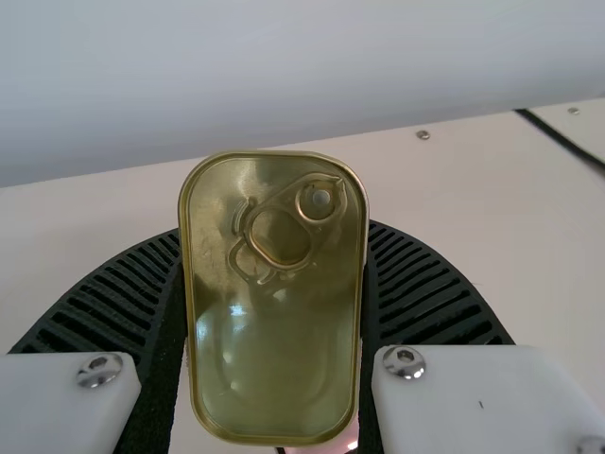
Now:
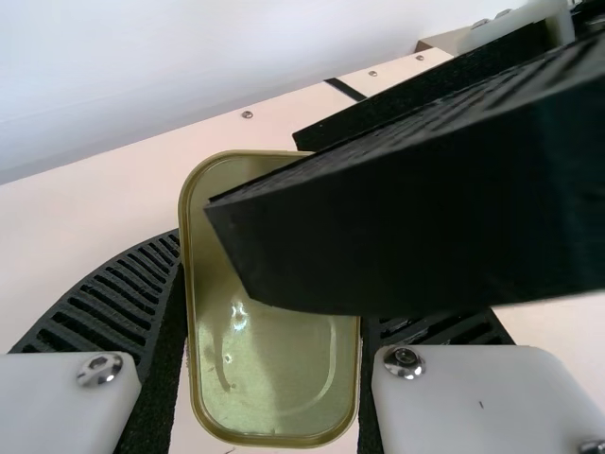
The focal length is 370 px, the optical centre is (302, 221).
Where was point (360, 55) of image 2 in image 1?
[552, 85]
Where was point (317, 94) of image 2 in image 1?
[504, 124]
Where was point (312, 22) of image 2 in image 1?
[517, 35]
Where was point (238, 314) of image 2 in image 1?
moved
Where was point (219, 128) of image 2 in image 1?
[388, 144]
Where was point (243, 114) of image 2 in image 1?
[418, 134]
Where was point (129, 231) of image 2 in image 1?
hidden
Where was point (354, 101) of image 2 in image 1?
[553, 142]
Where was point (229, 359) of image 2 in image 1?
moved
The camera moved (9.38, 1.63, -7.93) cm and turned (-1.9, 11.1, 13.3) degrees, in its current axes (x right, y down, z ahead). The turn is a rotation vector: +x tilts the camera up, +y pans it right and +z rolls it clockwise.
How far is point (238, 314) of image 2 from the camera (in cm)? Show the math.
In image 1: it moved, so can't triangulate
Depth by eye ≈ 11.4 cm
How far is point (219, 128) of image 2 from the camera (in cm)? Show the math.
In image 1: (388, 144)
Lens distortion: small
With the camera's turn undone = (388, 144) rotated by (1.9, -11.1, -13.3) degrees = (295, 124)
Parallax in x = 295 − 219 = 76 px
Pixels from centre = 295 − 302 = -7 px
Depth = (focal length × move right − pixels from centre × move ahead) ÷ parallax = (370 × 9.38 − (-7) × (-7.93)) ÷ 76 = (3470.6 − 55.51) ÷ 76 = 3415.09 ÷ 76 = 44.9 cm
